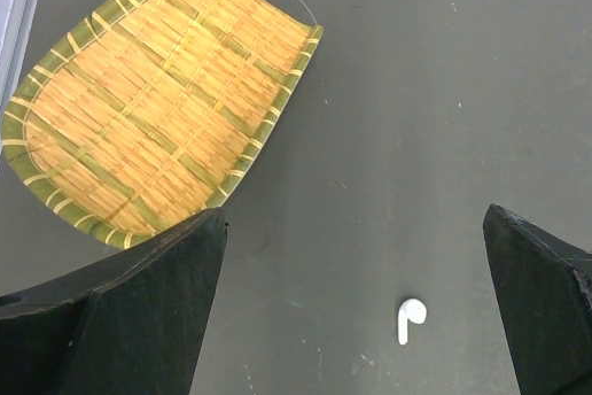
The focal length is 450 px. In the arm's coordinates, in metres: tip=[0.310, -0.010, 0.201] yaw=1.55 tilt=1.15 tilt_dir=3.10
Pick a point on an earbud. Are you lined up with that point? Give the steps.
Earbud: pixel (411, 310)
Spot straight below the gripper: (345, 257)
Error right in the image ~ 0.045 m
Error up in the image ~ -0.037 m
Image right, in the arm's axes = (cos(yaw), sin(yaw)) = (cos(1.55), sin(1.55)) = (0.021, 1.000)
Image up, in the arm's axes = (-sin(yaw), cos(yaw)) = (-1.000, 0.021)
Move = error right * image right + error up * image up = 0.045 * (0.021, 1.000) + (-0.037) * (-1.000, 0.021) = (0.038, 0.044) m
Goal = tip + move = (0.310, -0.010) + (0.038, 0.044) = (0.348, 0.034) m
Length of the move = sqrt(0.038**2 + 0.044**2) = 0.058 m
Lined up (within 0.02 m)? 0.058 >= 0.02, so no
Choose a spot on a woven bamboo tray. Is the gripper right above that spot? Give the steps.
Woven bamboo tray: pixel (139, 123)
Spot straight below the gripper: (345, 257)
Error right in the image ~ -0.155 m
Error up in the image ~ 0.097 m
Image right, in the arm's axes = (cos(yaw), sin(yaw)) = (cos(1.55), sin(1.55)) = (0.021, 1.000)
Image up, in the arm's axes = (-sin(yaw), cos(yaw)) = (-1.000, 0.021)
Move = error right * image right + error up * image up = -0.155 * (0.021, 1.000) + 0.097 * (-1.000, 0.021) = (-0.100, -0.153) m
Goal = tip + move = (0.310, -0.010) + (-0.100, -0.153) = (0.210, -0.163) m
Length of the move = sqrt((-0.100)**2 + (-0.153)**2) = 0.183 m
Lined up (within 0.02 m)? 0.183 >= 0.02, so no
